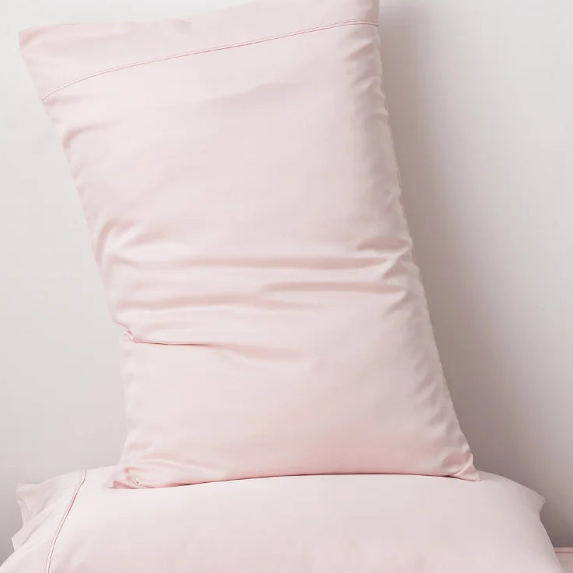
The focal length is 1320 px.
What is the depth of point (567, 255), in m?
2.003
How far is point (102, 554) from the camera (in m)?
1.526
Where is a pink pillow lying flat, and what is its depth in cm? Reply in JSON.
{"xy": [279, 553], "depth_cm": 150.7}
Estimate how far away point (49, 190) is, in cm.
197.6
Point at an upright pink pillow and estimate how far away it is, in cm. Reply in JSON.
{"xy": [251, 237], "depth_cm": 172.5}
